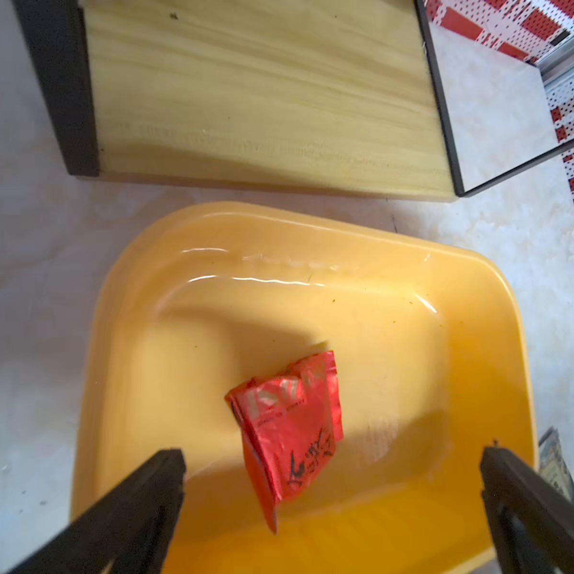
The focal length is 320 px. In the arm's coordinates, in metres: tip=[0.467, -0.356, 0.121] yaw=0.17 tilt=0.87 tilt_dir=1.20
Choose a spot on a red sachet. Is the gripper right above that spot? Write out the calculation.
Red sachet: at (285, 409)
Where the gripper would land: (269, 438)
Gap right in the picture ≈ 0.010 m
Gap up in the picture ≈ 0.009 m
Picture right, in the arm's axes = (cos(yaw), sin(yaw)) = (cos(0.17), sin(0.17)) = (0.986, 0.169)
Picture up, in the arm's axes = (-sin(yaw), cos(yaw)) = (-0.169, 0.986)
Move = gap right * picture right + gap up * picture up = 0.010 * (0.986, 0.169) + 0.009 * (-0.169, 0.986) = (0.008, 0.011) m
New position = tip + move = (0.467, -0.356) + (0.008, 0.011) = (0.475, -0.345) m
Distance to move = sqrt(0.008^2 + 0.011^2) = 0.014 m
Lined up (within 0.02 m)? 0.014 < 0.02, so yes
